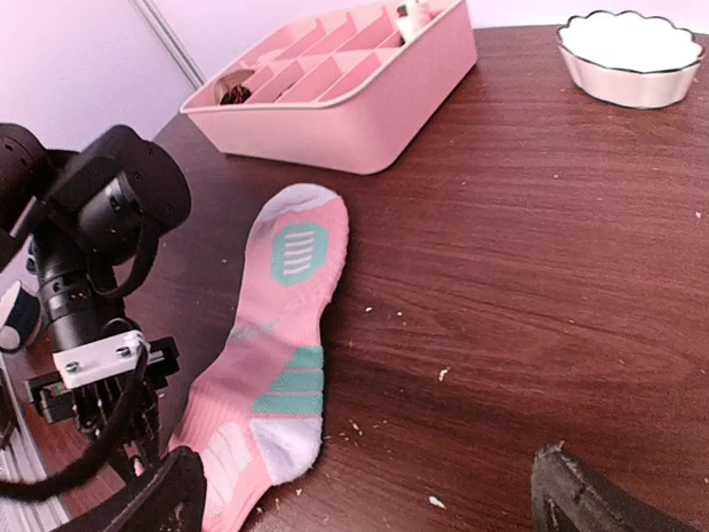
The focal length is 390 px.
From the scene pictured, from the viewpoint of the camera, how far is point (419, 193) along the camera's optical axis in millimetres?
290

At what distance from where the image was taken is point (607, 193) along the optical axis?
220 mm

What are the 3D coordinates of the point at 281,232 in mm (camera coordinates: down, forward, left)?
(-26, 299, 57)

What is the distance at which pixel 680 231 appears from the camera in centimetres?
18.0

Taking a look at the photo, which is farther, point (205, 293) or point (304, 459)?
point (205, 293)

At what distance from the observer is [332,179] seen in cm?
34.7

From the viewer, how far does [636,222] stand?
199 millimetres

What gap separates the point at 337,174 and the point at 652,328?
280mm

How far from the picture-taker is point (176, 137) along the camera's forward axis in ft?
2.098

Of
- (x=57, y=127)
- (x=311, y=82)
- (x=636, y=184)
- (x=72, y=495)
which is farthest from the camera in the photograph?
(x=57, y=127)

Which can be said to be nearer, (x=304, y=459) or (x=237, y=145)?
(x=304, y=459)

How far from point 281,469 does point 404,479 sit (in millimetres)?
64

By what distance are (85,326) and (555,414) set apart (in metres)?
0.261

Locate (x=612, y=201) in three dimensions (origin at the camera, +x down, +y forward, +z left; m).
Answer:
(-0.042, 0.215, -0.170)

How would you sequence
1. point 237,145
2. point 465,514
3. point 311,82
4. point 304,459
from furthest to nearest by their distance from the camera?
point 237,145, point 311,82, point 304,459, point 465,514

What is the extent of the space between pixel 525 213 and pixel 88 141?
813 millimetres

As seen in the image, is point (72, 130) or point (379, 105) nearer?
point (379, 105)

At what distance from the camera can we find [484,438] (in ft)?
0.556

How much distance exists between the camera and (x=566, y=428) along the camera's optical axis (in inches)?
6.08

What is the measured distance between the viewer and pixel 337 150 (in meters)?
0.311

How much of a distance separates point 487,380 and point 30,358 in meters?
0.590

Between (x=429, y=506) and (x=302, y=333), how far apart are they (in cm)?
12.4

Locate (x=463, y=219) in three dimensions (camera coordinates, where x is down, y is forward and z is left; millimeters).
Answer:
(-32, 257, -75)
